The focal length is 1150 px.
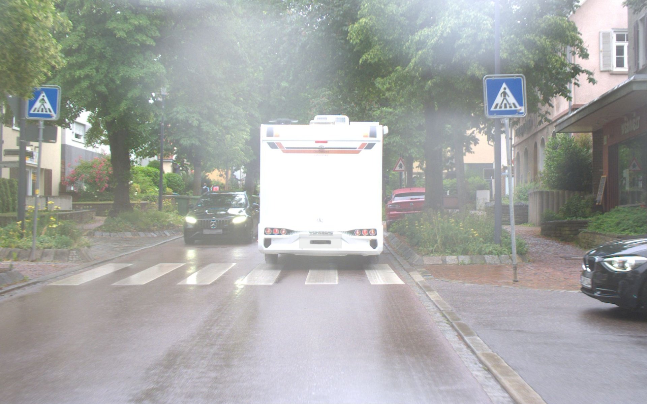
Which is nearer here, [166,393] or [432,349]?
[166,393]

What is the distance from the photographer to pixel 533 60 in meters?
24.1

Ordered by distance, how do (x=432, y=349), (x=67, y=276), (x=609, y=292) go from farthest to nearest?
(x=67, y=276)
(x=609, y=292)
(x=432, y=349)

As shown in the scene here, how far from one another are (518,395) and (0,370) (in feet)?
13.7

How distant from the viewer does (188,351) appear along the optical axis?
10.4 meters

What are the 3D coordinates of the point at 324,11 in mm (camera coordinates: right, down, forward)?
(75, -4436, 27724)

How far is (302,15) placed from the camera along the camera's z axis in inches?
1093

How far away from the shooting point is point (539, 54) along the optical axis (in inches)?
962

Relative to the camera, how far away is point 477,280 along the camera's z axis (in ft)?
60.0

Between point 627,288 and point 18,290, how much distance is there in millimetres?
8609

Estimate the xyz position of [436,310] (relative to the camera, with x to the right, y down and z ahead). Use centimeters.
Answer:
(139, 135, 1393)

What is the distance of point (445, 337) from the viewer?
11.3 metres

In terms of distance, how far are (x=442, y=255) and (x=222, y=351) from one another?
12354 millimetres

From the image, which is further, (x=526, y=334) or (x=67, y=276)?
(x=67, y=276)

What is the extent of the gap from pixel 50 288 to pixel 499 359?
926 cm

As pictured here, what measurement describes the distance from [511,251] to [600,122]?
13.5 m

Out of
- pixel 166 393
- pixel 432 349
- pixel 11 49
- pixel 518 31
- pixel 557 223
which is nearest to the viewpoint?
pixel 166 393

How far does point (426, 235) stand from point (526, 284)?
6.85m

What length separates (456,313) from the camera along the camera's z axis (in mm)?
13403

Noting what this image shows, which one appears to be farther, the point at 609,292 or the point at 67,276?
the point at 67,276

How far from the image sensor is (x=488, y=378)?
9118 millimetres

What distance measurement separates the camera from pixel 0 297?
1580 centimetres

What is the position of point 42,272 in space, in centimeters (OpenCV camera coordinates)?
(-479, 128, 1986)
